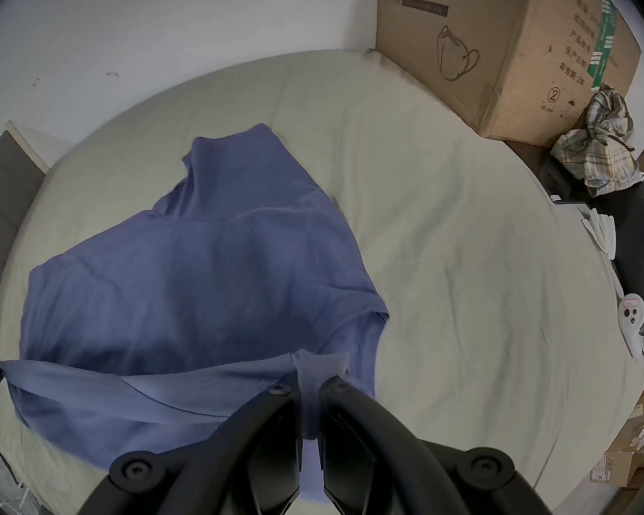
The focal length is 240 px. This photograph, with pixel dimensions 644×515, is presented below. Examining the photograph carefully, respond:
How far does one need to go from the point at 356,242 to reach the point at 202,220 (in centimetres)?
18.1

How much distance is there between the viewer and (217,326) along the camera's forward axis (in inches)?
7.75

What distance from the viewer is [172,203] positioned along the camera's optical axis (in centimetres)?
27.4

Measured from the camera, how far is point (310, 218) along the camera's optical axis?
9.69 inches

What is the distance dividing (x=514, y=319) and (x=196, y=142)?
18.79 inches

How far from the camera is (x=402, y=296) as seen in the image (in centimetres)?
20.9

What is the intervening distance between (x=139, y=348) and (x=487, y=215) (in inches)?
17.00

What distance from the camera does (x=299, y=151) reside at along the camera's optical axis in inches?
12.16

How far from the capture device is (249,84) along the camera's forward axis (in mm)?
462

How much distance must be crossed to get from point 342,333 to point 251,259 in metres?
0.11

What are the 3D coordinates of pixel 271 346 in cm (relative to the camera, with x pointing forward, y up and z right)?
(18.8, -7.6, -4.3)

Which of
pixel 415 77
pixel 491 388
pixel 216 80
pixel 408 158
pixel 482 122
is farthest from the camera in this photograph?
pixel 216 80

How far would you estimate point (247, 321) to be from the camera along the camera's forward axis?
0.20m

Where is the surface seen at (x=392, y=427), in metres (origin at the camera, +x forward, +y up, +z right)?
(0.058, -0.052, 0.022)

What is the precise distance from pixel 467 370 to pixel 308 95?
50.4 cm

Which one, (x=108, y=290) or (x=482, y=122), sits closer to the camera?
(x=108, y=290)

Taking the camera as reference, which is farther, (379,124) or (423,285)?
(379,124)

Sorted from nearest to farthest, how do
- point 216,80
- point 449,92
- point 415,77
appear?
point 449,92, point 415,77, point 216,80

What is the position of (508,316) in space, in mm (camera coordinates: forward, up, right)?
(194, -59, 198)

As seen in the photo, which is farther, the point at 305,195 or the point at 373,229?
the point at 305,195

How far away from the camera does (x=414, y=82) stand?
44.9 cm

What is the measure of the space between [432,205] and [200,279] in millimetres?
271

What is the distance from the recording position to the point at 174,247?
239 millimetres
